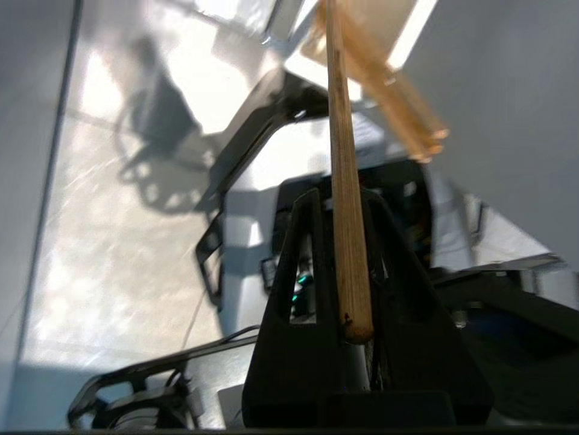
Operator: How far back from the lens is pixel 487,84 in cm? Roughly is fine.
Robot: 28 cm
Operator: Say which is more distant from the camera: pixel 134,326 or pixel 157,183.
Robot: pixel 134,326
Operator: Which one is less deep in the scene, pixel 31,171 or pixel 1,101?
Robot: pixel 1,101
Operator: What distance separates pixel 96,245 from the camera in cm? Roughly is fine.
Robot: 89 cm
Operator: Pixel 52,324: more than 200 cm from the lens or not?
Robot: no
